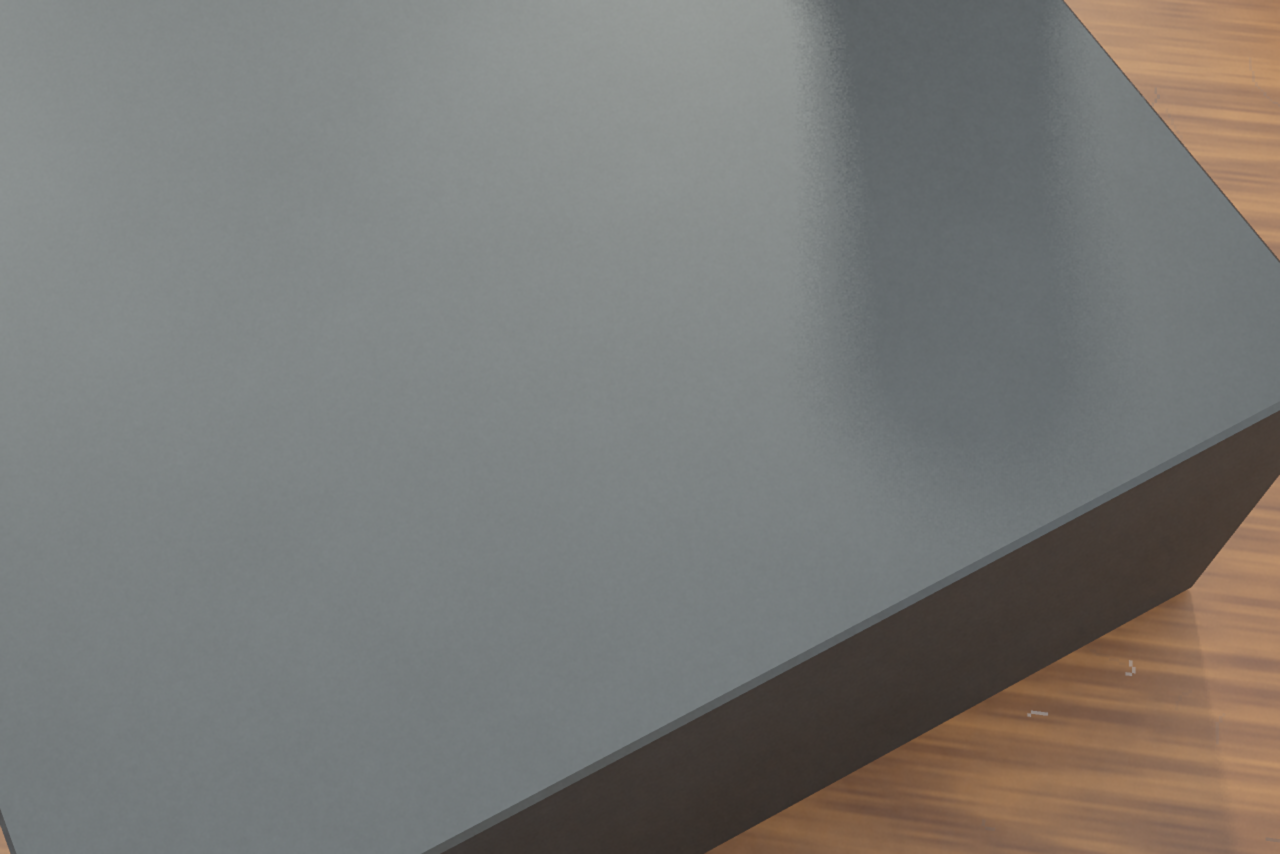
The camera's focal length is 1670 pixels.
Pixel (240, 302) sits 214mm from the camera.
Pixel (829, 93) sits 227mm from the camera.
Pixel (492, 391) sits 208mm from the camera.
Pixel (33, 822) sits 185mm from the camera.
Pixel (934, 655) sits 224mm from the camera.
